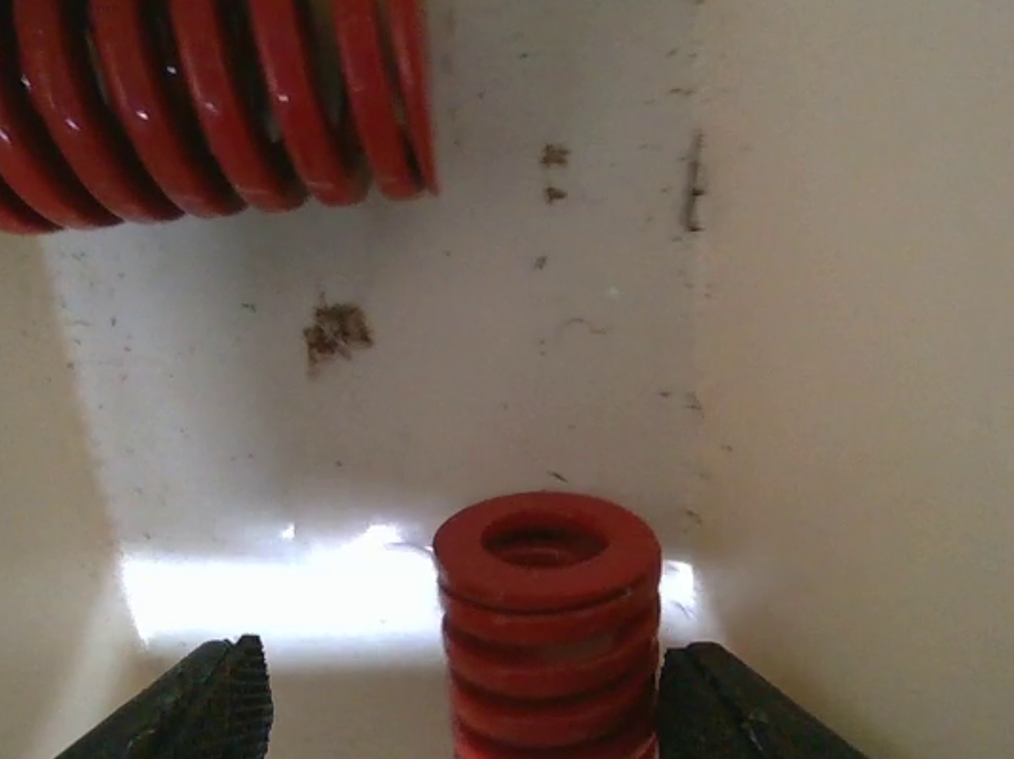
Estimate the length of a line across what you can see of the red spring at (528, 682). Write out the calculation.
True span ≈ 2.5 cm
Opposite edges: (450, 682), (654, 682)
Span in pixels = 654 - 450 = 204 px
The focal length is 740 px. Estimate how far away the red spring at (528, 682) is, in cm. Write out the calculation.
Depth = focal length · true span / span in pixels = 740 · 2.5 / 204 = 9.1 cm
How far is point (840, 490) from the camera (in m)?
0.081
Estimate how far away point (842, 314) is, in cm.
7.7
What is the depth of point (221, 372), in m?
0.108
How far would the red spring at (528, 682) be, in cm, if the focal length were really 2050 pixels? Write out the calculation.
Depth = focal length · true span / span in pixels = 2050 · 2.5 / 204 = 25.1 cm
